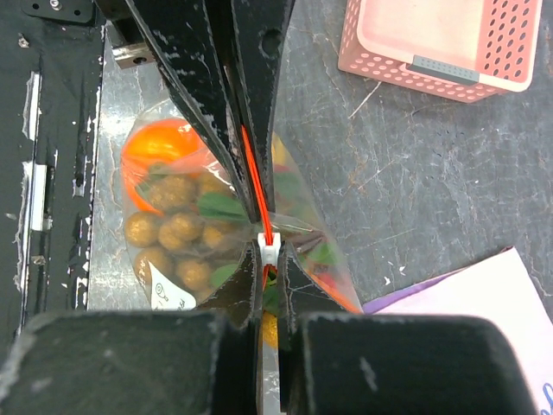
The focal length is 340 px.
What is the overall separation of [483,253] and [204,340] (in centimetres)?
50.5

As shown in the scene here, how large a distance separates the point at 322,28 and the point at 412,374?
455 mm

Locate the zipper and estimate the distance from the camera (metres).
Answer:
[252,169], 0.134 metres

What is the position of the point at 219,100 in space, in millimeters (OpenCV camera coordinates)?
(-20, -37, 116)

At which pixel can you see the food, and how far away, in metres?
(168, 225), 0.213 metres

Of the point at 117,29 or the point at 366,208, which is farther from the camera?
the point at 366,208

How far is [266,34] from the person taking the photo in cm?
10.6

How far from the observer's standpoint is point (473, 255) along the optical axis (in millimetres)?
445

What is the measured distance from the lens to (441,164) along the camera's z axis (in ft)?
1.44

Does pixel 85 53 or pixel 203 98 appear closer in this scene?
pixel 203 98

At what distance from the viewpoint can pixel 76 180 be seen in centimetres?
36.2

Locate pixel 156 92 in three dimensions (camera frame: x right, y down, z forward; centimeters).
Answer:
(-13.5, -13.1, 37.9)

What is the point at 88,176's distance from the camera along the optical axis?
1.193ft

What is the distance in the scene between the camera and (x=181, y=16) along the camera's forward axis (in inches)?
3.71

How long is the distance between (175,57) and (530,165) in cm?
52.9

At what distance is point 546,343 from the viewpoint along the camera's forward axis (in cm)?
43.4

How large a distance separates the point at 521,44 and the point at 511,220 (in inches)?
8.73

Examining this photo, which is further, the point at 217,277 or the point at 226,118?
the point at 217,277

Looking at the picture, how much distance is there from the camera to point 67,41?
363mm
